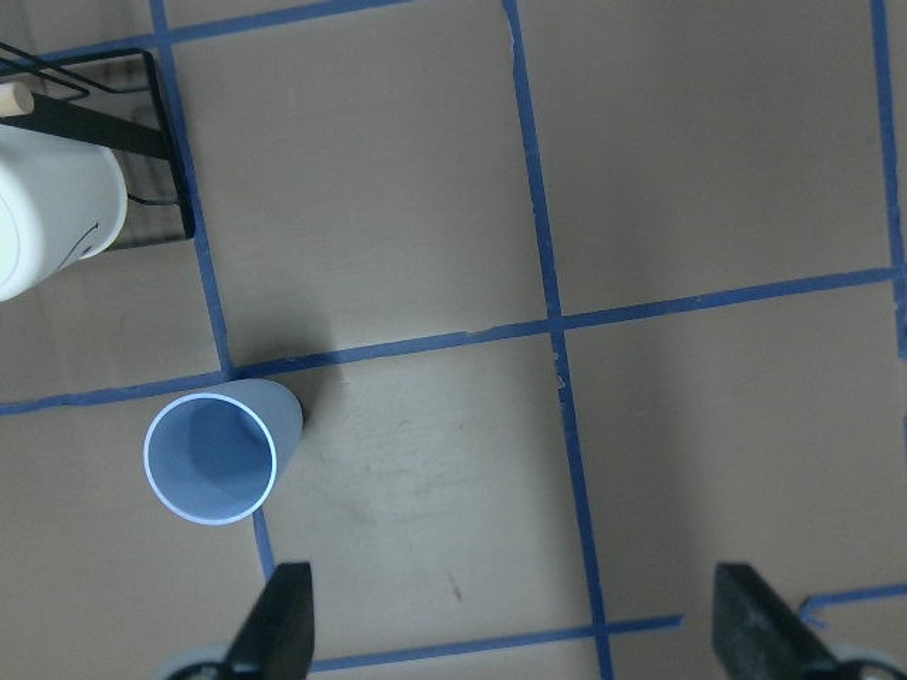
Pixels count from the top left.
left or right the cup at pixel (221, 442): left
